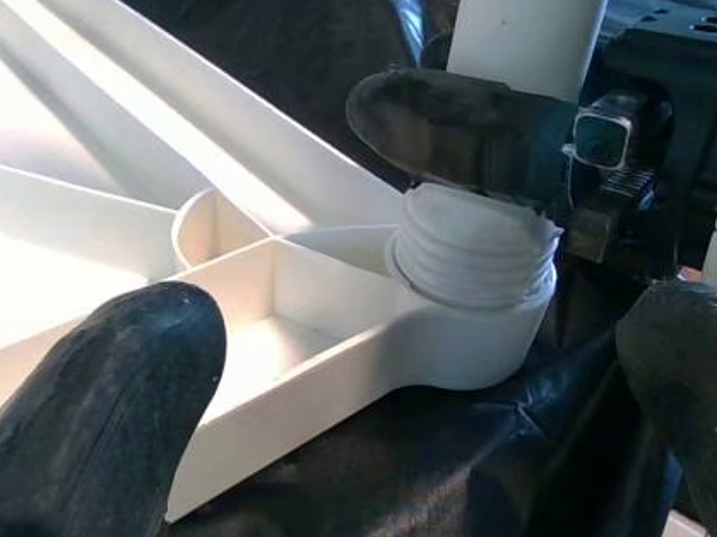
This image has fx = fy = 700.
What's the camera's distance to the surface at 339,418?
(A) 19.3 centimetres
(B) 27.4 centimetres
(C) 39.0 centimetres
A
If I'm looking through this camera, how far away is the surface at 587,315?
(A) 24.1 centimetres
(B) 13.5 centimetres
A
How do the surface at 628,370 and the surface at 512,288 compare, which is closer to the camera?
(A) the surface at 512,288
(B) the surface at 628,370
B
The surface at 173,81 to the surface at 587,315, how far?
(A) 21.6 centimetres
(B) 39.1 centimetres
A
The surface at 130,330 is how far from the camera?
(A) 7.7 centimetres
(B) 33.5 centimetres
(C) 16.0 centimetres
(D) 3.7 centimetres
A
